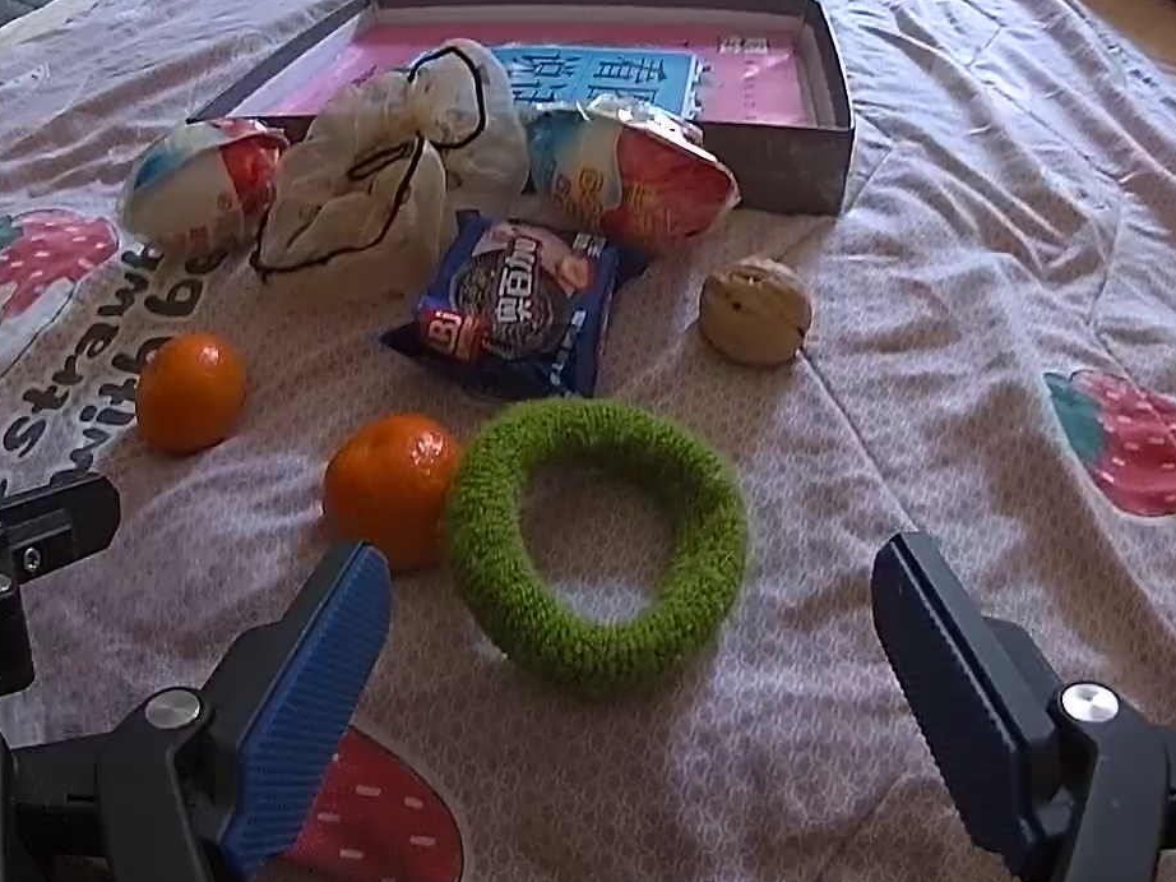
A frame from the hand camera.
(1) Does the orange at <194, 382> fall inside the left half of the frame?
Solution: yes
(2) To keep the orange at <194, 382> from colliding with the blue snack packet at <513, 313>, which sideways direction in the image should it not be moved, right or left?
Solution: right
